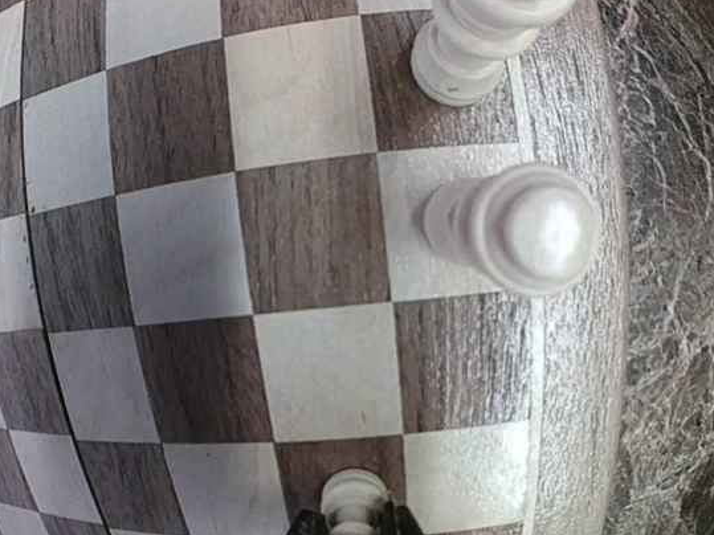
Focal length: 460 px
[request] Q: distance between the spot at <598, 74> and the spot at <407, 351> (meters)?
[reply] about 0.075 meters
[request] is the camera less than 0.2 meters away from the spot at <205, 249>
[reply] yes
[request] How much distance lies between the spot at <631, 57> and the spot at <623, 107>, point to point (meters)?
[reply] about 0.017 meters
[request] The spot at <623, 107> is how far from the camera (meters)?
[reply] about 0.108 meters
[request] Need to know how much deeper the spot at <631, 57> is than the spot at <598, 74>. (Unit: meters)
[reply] about 0.021 meters
